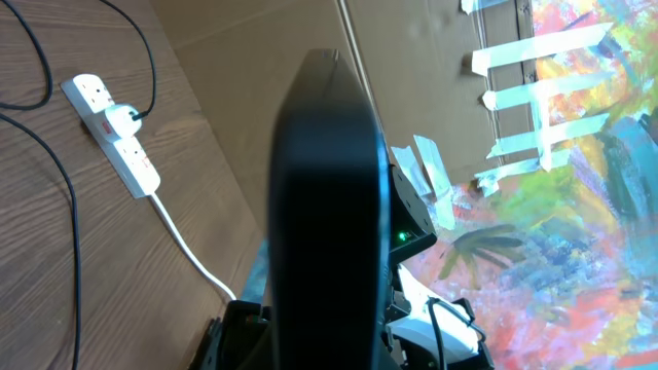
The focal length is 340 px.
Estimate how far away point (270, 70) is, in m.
0.870
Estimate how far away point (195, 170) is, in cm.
78.5
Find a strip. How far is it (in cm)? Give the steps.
Position in the image: (538, 46)
Edge pixels: (472, 65), (606, 33)
Size in pixels = √((606 - 472)² + (65 - 33)²) = 138 px
Real size ≈ 31.9 cm
Distance = focal length × real size / size in pixels = 340 × 31.9 / 138 = 78.6 cm
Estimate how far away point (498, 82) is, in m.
0.857
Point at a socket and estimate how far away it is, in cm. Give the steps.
Position in the image: (85, 90)
Edge pixels: (99, 143), (132, 121)
Size in pixels = √((132 - 99)² + (143 - 121)²) = 40 px
Real size ≈ 6.3 cm
Distance = focal length × real size / size in pixels = 340 × 6.3 / 40 = 53.5 cm
